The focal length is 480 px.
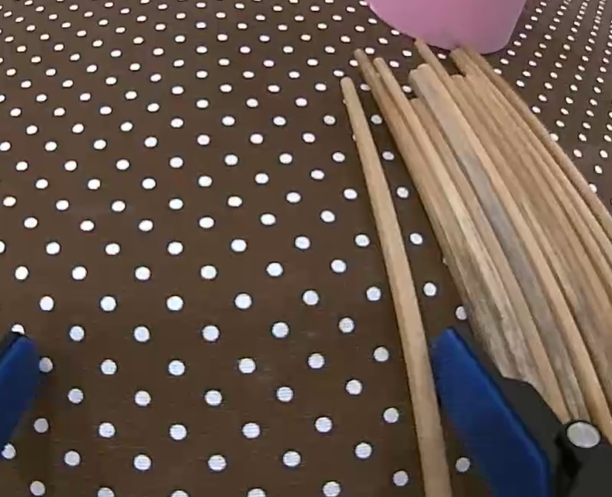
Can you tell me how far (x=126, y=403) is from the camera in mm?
110

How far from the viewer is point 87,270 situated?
126 mm

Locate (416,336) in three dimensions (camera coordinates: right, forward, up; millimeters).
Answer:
(30, 126, -24)

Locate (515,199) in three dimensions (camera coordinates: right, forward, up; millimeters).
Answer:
(72, 153, 15)

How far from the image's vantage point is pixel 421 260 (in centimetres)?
14.5

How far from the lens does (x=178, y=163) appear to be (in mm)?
152

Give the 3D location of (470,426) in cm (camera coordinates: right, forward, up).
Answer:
(3.8, 9.9, -4.1)

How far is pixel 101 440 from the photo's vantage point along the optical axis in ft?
0.343

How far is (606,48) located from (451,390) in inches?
10.01

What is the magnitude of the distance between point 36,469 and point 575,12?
1.191 feet

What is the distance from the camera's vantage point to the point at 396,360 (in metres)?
0.128

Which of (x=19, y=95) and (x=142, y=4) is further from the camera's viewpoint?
(x=142, y=4)

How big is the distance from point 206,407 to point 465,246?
88 millimetres

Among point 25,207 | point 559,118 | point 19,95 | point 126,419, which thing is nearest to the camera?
point 126,419

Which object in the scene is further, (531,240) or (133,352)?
(531,240)

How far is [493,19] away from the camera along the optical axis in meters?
0.187

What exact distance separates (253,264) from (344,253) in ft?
0.091

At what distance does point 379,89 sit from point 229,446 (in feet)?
0.448

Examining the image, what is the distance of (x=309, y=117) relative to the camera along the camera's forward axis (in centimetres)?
16.9

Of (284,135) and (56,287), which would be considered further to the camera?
(284,135)

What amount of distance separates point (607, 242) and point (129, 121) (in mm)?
177

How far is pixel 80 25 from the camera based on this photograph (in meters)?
0.181

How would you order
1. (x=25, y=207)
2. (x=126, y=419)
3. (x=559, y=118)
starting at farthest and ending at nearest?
(x=559, y=118)
(x=25, y=207)
(x=126, y=419)
